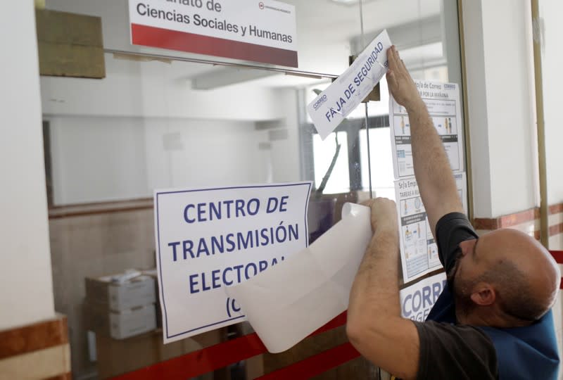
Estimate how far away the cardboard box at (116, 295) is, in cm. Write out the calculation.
Edges: (85, 295), (156, 291)
True span ≈ 18.2 cm
Span in the image = √((156 - 85)² + (295 - 291)²) = 71 px
Focal length ≈ 510 px
Distance = focal length · true span / span in the image = 510 · 18.2 / 71 = 130.7 cm
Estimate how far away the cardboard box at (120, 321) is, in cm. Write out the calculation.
Edges: (86, 324), (156, 320)
True span ≈ 18.1 cm
Span in the image = √((156 - 86)² + (324 - 320)²) = 70 px
Distance = focal length · true span / span in the image = 510 · 18.1 / 70 = 131.9 cm
